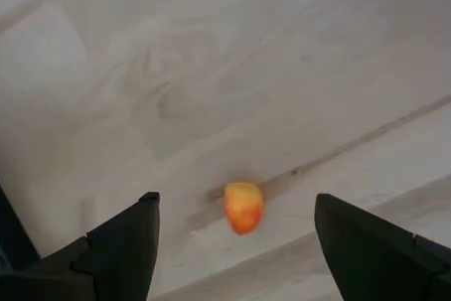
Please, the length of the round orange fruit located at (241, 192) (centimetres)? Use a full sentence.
The longest measurement of the round orange fruit located at (241, 192) is around 3.7 cm.
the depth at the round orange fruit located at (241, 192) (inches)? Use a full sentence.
In this image, the depth of the round orange fruit located at (241, 192) is roughly 8.5 in.
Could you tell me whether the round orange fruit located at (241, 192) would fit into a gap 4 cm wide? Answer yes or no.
yes
